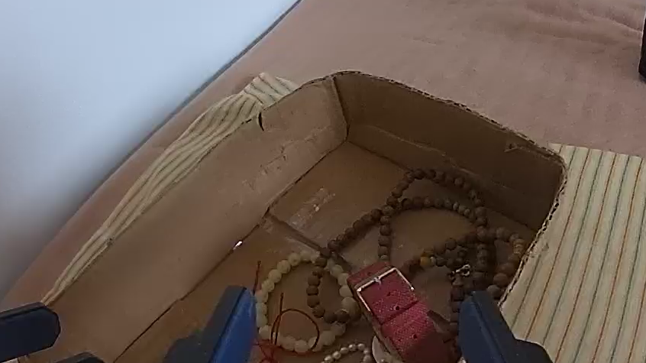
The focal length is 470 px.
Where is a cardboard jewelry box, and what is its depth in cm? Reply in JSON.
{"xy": [319, 157], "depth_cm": 32.1}
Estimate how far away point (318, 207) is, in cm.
29.3
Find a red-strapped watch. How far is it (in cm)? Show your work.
Position in the image: (400, 319)
Opposite edges: (378, 336), (429, 308)
Apparent span = sqrt((429 - 378)**2 + (336 - 308)**2) = 58 px
Real span ~ 2.3 cm
Distance = focal length * real span / apparent span = 470 * 2.3 / 58 = 18.6 cm
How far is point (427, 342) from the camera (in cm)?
17.8
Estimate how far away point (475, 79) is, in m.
0.38
